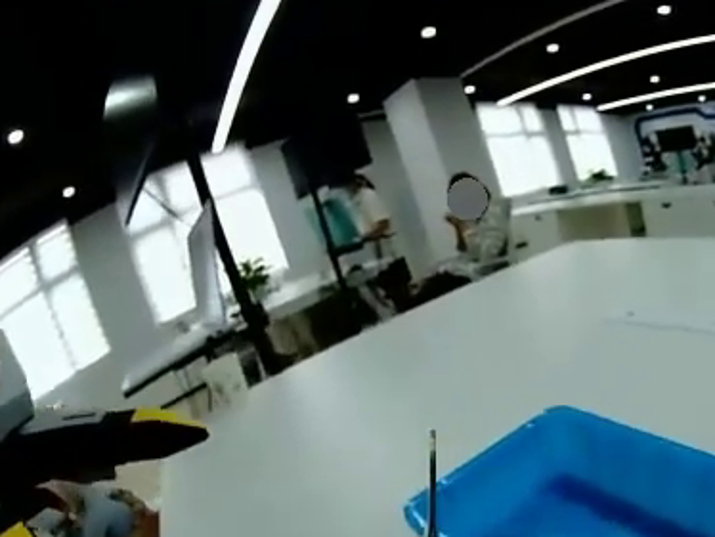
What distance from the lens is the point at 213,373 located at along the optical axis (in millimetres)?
602

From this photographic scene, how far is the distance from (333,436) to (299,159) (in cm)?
172.1

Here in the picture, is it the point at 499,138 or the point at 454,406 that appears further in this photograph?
the point at 499,138

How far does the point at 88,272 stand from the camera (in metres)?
3.68

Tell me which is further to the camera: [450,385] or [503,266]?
[503,266]

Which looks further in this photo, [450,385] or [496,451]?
[450,385]

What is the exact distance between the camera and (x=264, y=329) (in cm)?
91.4

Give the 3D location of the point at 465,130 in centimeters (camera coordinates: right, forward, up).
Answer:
(107.8, 409.2, 153.5)

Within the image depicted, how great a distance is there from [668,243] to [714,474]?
0.88m

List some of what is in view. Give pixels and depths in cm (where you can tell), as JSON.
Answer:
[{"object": "container", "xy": [622, 536], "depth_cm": 14.2}, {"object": "tweezers", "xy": [431, 516]}]

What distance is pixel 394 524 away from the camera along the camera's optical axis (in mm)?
229

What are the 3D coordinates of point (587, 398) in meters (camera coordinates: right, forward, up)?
(0.197, 0.292, -0.104)

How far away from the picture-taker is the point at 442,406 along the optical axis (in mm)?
377

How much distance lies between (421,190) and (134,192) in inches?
149.49

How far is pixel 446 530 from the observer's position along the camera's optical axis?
0.17 m

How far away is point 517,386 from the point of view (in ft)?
1.18

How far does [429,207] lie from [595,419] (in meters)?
4.28

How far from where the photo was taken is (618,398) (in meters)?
0.27
